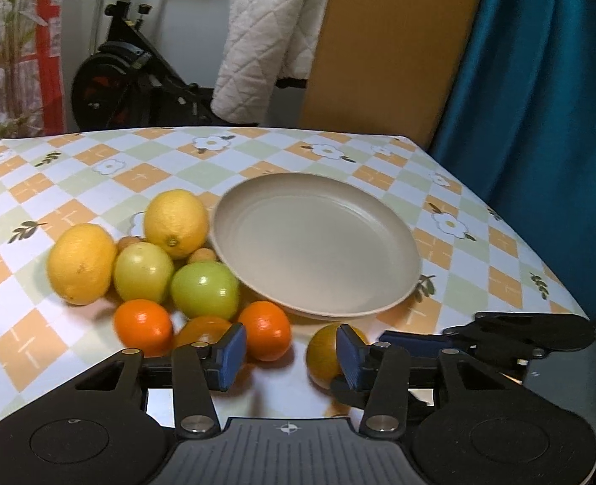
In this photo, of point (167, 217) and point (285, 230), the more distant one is point (285, 230).
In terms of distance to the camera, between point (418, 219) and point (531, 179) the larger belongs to point (531, 179).
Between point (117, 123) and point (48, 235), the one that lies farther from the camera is point (117, 123).
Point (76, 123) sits 43.2 inches from the camera.
